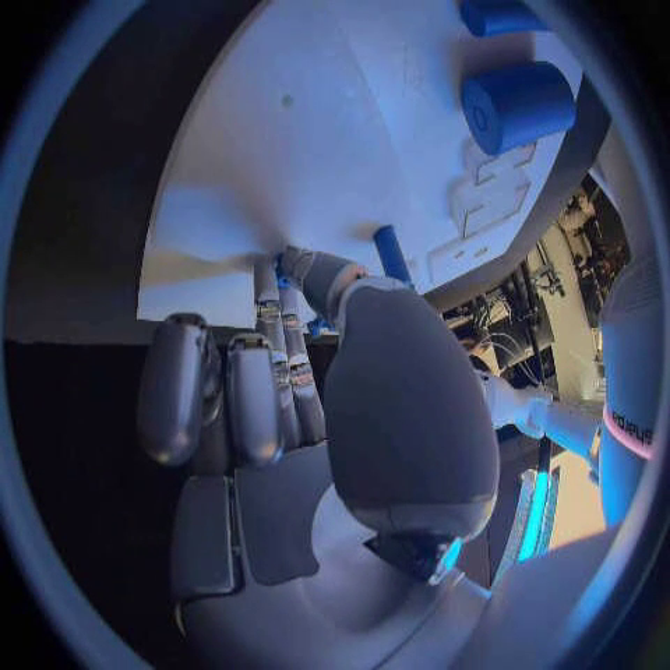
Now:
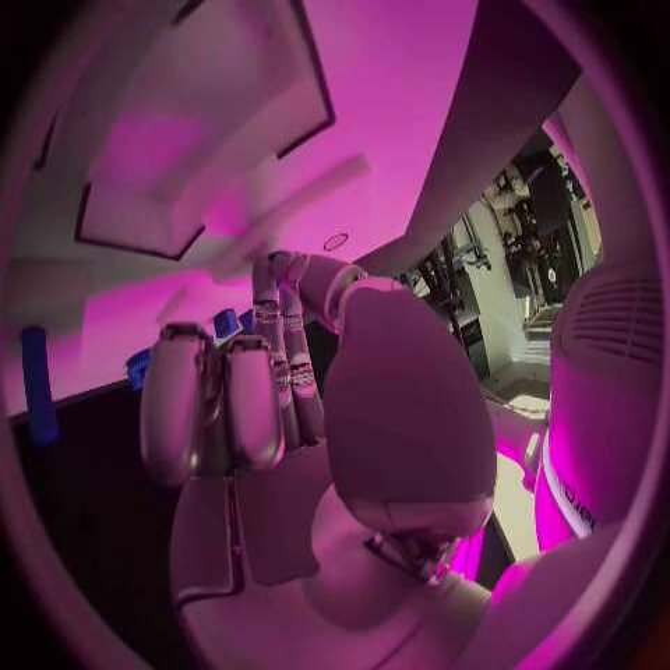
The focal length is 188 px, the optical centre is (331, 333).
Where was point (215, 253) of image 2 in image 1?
[444, 245]
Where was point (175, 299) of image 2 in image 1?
[407, 266]
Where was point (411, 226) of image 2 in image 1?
[508, 248]
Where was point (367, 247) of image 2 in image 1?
[484, 261]
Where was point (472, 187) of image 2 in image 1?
[546, 221]
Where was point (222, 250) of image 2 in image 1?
[447, 245]
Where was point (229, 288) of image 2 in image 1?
[427, 270]
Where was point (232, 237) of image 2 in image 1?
[455, 240]
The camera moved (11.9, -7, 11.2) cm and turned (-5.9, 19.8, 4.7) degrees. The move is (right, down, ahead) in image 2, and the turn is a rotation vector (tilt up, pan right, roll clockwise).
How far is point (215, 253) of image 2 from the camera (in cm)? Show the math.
Same point in image 1: (444, 245)
Lens distortion: too large to triangulate
Estimated depth ≈ 9.1 cm
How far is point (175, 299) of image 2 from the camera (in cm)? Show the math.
Same point in image 1: (407, 266)
Lens distortion: too large to triangulate
Estimated depth ≈ 10.4 cm
